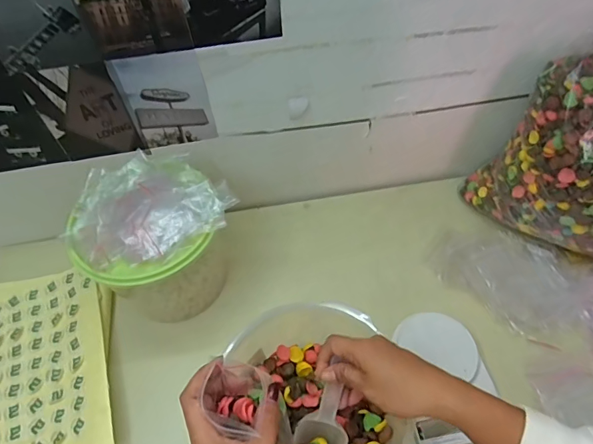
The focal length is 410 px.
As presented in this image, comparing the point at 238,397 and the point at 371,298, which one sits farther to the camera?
the point at 371,298

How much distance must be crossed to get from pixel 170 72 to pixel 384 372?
1.518 feet

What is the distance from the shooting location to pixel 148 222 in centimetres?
54.1

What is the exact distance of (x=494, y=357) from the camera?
623 millimetres

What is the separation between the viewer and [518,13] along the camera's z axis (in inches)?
22.24

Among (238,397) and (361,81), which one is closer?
(238,397)

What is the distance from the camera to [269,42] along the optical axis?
0.55 meters

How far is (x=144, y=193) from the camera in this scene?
560 mm

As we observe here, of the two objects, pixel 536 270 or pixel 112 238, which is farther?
pixel 536 270

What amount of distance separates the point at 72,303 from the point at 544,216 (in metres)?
0.77

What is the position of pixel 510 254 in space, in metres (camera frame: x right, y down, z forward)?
(0.361, 0.056, 0.701)

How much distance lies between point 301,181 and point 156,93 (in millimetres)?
312

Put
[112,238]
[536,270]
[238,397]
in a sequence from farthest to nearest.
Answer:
[536,270] → [112,238] → [238,397]

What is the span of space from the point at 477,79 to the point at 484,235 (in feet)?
0.86

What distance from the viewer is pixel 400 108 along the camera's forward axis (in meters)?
0.68

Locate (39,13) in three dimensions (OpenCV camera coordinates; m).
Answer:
(-0.294, -0.239, 0.475)

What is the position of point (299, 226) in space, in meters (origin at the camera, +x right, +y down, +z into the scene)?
(0.005, 0.008, 0.787)

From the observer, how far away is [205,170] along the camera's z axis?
0.75 meters

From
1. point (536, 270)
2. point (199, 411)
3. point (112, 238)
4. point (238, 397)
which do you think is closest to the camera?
point (199, 411)

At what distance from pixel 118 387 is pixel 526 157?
2.326ft

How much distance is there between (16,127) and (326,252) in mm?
522

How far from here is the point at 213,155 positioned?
2.394 ft

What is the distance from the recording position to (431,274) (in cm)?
71.0
